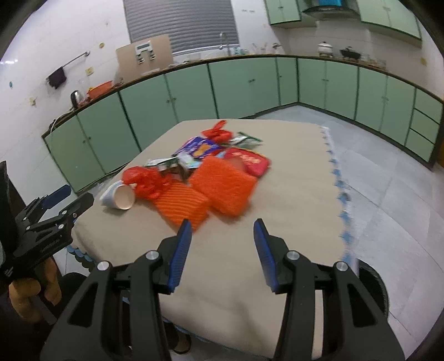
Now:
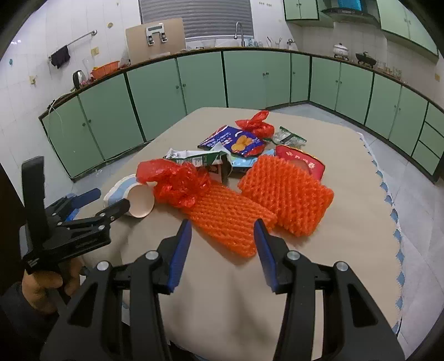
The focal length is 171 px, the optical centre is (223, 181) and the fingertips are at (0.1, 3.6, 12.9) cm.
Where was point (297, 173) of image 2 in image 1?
[225, 167]
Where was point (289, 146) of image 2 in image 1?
[239, 147]
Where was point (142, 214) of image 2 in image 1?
[127, 207]
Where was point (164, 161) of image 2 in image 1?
[139, 167]
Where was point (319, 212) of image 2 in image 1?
[242, 194]
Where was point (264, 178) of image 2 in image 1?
[205, 173]
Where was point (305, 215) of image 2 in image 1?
[230, 198]
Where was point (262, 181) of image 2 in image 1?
[203, 176]
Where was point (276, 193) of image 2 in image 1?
[211, 184]
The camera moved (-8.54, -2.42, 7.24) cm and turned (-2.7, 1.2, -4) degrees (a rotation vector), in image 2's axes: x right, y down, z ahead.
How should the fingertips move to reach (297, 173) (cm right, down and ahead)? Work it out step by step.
Same point in image 1: (225, 167)
Lens distortion: too large to triangulate
Depth ≈ 18.2 cm
Right of the camera ≈ 8.5 cm
Down from the camera ≈ -0.9 cm
From the fingertips = (right, down, depth) - fingertips = (8.5, -0.9, 18.2) - (0.1, 3.6, 12.9) = (8.4, -4.5, 5.3) cm
If I closed now, would that point be between the fingertips? no
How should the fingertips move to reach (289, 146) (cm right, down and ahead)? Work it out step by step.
Same point in image 1: (239, 147)
Lens distortion: too large to triangulate
Depth ≈ 30.5 cm
Right of the camera ≈ 12.6 cm
Down from the camera ≈ -6.7 cm
From the fingertips = (right, down, depth) - fingertips = (12.6, -6.7, 30.5) - (0.1, 3.6, 12.9) = (12.5, -10.3, 17.6) cm
If I closed now, would that point be between the fingertips? no
